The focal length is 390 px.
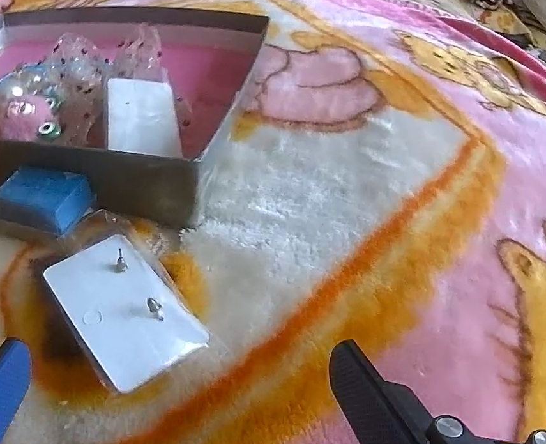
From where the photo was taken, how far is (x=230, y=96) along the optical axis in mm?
272

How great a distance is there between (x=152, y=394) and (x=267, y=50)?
12.49 inches

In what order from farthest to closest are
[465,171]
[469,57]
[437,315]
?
[469,57], [465,171], [437,315]

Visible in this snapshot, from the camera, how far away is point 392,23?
50.0 cm

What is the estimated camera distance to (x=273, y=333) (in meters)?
0.150

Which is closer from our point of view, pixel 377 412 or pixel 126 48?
pixel 377 412

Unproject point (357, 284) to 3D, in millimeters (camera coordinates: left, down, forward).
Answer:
(-38, 27, 170)

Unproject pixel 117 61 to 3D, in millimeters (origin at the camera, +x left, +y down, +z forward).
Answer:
(98, -110, 232)

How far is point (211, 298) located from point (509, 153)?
0.913ft

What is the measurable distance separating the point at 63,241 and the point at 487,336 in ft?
0.667

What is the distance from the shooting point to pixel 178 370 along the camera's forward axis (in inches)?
5.36

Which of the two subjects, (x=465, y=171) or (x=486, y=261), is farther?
(x=465, y=171)

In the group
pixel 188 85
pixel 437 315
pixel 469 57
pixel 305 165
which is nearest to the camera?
pixel 437 315

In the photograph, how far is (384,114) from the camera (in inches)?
11.18

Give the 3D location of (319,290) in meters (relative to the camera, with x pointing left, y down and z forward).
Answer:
(-0.021, 0.029, 0.166)

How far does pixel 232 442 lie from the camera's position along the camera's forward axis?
0.396 feet

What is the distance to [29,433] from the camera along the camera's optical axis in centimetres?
10.9

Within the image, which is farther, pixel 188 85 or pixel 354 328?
pixel 188 85

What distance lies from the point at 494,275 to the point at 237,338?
0.141 m

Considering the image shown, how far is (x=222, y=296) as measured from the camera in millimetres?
159

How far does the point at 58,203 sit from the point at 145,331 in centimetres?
6.9

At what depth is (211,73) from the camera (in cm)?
29.4
